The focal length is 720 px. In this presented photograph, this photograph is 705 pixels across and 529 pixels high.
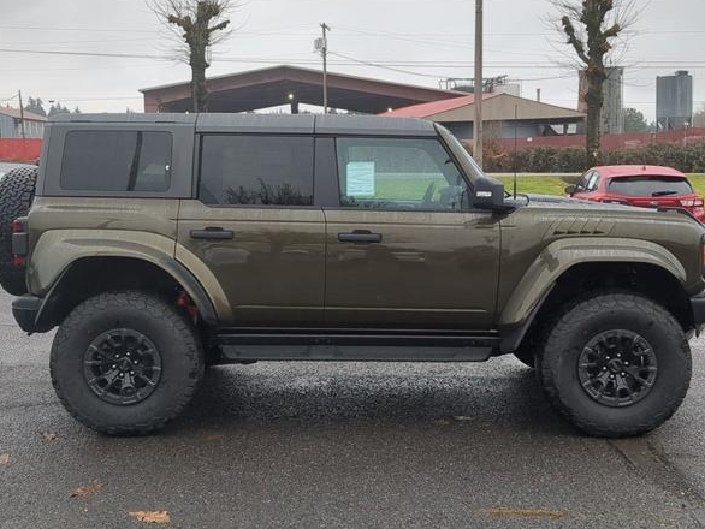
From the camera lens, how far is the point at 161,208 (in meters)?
4.34

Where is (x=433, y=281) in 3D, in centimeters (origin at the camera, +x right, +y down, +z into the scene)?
(49, 10, 434)

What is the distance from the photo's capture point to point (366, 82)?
144ft

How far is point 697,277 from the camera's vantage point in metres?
4.40

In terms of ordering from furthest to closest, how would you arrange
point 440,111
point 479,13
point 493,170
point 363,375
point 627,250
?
point 440,111, point 493,170, point 479,13, point 363,375, point 627,250

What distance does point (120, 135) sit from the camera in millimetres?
4441

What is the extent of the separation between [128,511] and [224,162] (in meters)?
2.06

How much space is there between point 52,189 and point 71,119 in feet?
1.49

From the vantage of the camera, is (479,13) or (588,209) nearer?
(588,209)

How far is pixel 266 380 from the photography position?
566 cm

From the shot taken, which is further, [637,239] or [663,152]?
[663,152]

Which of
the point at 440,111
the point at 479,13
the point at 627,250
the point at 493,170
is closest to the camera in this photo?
the point at 627,250

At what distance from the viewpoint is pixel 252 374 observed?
581 centimetres

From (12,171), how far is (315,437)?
105 inches

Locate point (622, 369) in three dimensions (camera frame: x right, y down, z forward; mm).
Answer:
(1645, 641, 4394)

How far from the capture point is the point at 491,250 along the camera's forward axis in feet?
14.2

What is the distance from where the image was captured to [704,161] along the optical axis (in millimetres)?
30153

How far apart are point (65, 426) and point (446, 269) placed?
2.64 meters

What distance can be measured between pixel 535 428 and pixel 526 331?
666 millimetres

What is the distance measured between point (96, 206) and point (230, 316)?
3.41ft

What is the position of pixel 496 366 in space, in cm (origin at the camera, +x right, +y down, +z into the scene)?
(121, 85, 605)

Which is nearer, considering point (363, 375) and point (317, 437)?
point (317, 437)

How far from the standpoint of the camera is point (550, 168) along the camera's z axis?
30.5 metres
